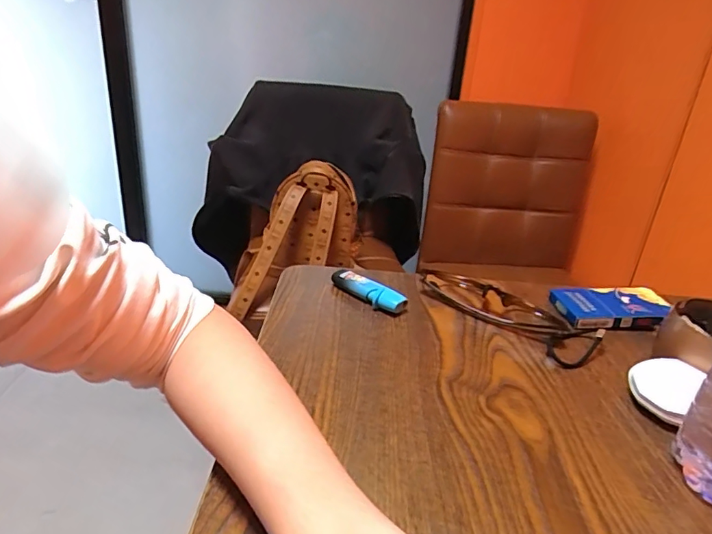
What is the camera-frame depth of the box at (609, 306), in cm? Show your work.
Edge pixels: (551, 304), (671, 307)
True size parallel to the image plane: about 11.4 cm
Size in pixels = sqrt((671 - 551)^2 + (307 - 304)^2) = 120 px
Focal length: about 490 px
Depth = focal length * true size / size in pixels = 490 * 11.4 / 120 = 46.5 cm
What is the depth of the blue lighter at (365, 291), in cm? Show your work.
Edge pixels: (332, 274), (405, 309)
True size parallel to the image plane: about 7.7 cm
Size in pixels = sqrt((405 - 332)^2 + (309 - 274)^2) = 81 px
Depth = focal length * true size / size in pixels = 490 * 7.7 / 81 = 46.6 cm
